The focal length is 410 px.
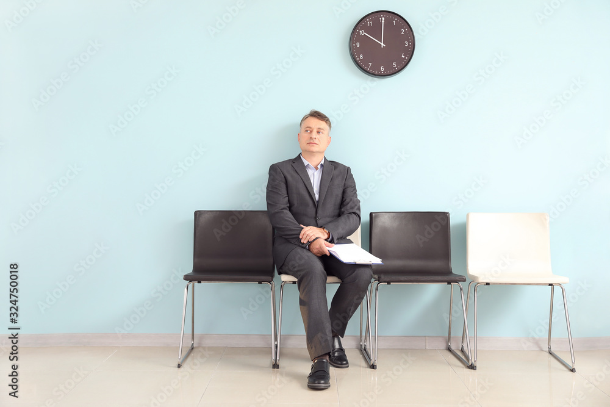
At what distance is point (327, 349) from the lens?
2037 millimetres

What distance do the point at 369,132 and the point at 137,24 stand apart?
1682 mm

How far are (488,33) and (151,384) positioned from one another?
2908mm

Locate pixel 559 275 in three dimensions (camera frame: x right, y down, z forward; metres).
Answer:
(1.65, 0.47, 2.67)

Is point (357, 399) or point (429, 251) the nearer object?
point (357, 399)

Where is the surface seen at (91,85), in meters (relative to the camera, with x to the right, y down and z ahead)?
(-1.40, -0.78, 2.70)

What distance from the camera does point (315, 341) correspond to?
6.75 feet

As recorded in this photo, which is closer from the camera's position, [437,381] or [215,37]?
[437,381]

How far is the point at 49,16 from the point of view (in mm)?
2693

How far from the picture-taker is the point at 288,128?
2738 millimetres

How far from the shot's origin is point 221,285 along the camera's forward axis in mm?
2734

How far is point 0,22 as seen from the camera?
2674 mm

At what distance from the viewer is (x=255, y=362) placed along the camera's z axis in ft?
7.86

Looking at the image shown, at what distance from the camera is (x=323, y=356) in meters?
2.07

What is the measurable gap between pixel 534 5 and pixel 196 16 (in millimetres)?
2216

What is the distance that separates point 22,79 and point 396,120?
8.10 feet

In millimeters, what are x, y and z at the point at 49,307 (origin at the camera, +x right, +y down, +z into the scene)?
(-1678, 682, 2709)

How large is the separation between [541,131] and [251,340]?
2.36 metres

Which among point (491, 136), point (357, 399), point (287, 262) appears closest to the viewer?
point (357, 399)

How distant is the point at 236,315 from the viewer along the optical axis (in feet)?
8.92

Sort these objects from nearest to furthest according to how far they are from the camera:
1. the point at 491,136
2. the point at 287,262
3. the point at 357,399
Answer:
the point at 357,399, the point at 287,262, the point at 491,136

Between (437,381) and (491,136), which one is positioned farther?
(491,136)

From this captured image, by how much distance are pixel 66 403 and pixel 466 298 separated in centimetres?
233
